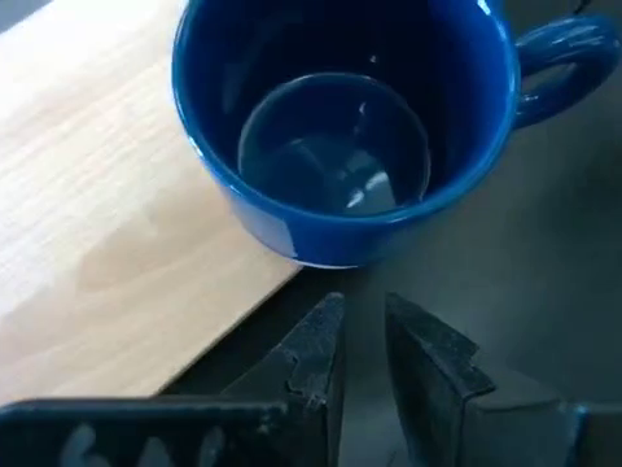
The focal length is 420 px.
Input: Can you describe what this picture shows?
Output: A shiny blue mug with a handle sits partly over the edge of a light wooden board, with dark gripper jaws in front of it.
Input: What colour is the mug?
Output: The mug is blue.
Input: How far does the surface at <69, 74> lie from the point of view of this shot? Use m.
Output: around 0.216 m
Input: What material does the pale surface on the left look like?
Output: Light-coloured wood
